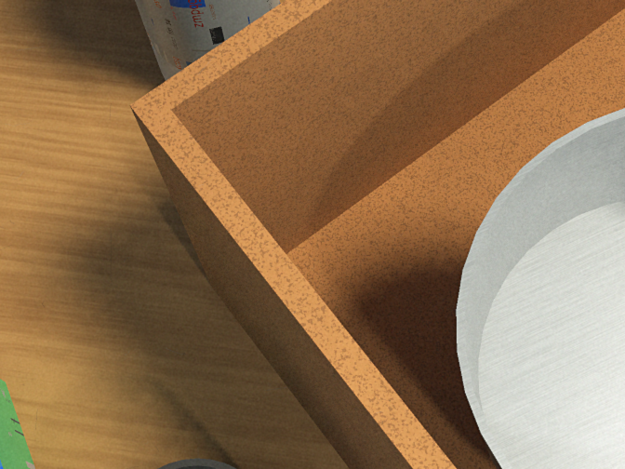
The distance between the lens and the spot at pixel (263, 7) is 541 millimetres.
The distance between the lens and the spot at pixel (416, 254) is 572 millimetres.
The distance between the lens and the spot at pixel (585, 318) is 453 millimetres.
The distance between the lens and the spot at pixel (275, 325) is 407 millimetres.
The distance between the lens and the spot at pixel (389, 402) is 328 millimetres.
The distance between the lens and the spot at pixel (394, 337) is 557 millimetres.
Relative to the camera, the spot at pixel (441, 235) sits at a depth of 575 millimetres.
